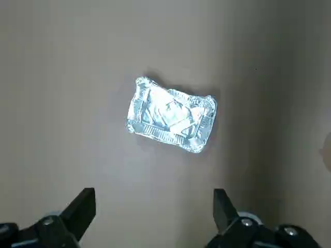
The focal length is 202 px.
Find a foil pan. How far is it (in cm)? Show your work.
Pixel: (171, 114)
Edges: (130, 103), (212, 127)
Apparent size = √((212 - 130)² + (127 - 103)²) = 85 px
Actual size ≈ 23.4 cm
Depth = focal length · actual size / apparent size = 202 · 23.4 / 85 = 55.6 cm
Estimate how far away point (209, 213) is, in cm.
61.4
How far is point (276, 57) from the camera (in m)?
0.533
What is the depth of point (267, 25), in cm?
52.3
